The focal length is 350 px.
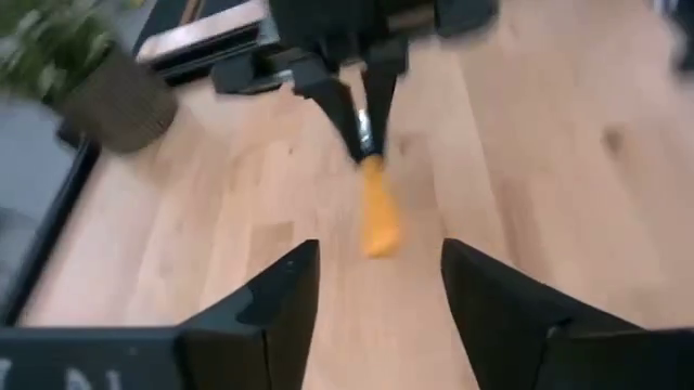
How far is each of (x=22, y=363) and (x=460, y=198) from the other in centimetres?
31.0

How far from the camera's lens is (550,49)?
373 mm

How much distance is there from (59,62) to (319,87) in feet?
1.161

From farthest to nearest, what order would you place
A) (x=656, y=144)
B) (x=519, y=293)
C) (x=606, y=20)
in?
(x=606, y=20)
(x=656, y=144)
(x=519, y=293)

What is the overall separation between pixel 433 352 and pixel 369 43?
0.223 m

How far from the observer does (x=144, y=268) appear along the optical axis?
392 millimetres

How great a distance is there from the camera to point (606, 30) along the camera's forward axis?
0.362 meters

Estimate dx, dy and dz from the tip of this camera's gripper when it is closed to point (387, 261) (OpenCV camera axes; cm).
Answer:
(2.3, 3.6, 19.8)

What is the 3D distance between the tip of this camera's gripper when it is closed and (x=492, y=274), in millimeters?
38

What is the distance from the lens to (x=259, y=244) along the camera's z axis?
359mm

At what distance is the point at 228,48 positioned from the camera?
552 mm

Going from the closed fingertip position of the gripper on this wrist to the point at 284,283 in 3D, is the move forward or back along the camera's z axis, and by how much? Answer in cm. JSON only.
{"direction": "back", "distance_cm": 3.5}

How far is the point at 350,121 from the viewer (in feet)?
0.822

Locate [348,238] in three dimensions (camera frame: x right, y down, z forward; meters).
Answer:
(-0.001, 0.038, 0.331)

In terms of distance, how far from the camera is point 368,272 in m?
0.308

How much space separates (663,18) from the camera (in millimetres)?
349

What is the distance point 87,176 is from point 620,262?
0.650 m

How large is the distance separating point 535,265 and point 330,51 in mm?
217

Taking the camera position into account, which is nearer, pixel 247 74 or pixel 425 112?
pixel 247 74

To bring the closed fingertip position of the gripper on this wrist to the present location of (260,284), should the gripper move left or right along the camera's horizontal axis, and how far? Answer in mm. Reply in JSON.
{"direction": "left", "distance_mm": 29}

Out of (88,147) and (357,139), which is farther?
(88,147)

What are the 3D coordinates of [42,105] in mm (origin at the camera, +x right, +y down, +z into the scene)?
(-374, -114, 424)

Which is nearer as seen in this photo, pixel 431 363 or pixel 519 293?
pixel 519 293

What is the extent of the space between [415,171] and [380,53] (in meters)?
0.143

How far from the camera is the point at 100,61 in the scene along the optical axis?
42.2 cm

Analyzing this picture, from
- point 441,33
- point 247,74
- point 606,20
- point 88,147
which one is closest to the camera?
point 441,33

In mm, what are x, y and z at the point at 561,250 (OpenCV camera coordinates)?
(162, 40, 268)
